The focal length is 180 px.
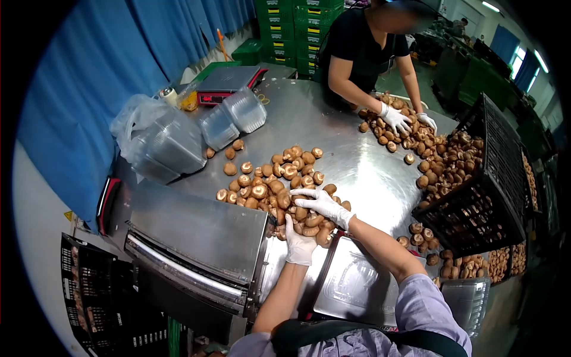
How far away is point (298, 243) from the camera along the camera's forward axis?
0.426m

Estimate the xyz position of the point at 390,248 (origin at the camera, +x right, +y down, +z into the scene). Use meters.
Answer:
(0.208, 0.140, 0.329)

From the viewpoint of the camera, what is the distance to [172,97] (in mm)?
776

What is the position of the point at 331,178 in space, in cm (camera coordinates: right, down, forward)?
(14.1, -1.5, 64.5)

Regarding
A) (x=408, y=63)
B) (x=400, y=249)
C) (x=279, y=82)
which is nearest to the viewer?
(x=400, y=249)

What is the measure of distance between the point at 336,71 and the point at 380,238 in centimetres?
59.6

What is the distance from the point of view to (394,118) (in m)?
0.625

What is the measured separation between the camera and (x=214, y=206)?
1.477ft

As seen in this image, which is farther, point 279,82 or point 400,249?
point 279,82

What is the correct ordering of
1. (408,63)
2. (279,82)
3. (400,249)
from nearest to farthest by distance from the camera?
(400,249) → (408,63) → (279,82)

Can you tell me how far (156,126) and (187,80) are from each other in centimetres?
124.6

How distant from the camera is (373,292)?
0.384 m

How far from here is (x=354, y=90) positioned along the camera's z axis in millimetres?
619

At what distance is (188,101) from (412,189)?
115.3cm

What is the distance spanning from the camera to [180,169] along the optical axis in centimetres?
61.3

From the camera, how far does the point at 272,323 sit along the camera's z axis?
0.318 metres

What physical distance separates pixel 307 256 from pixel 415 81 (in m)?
0.897

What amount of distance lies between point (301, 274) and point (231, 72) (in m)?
0.953

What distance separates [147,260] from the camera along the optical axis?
1.292 feet

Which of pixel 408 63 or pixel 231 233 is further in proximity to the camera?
pixel 408 63

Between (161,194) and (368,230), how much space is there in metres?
0.600

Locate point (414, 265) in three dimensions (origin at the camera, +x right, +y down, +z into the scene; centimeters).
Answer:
(25.1, 16.8, 28.3)

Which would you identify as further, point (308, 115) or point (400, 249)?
point (308, 115)
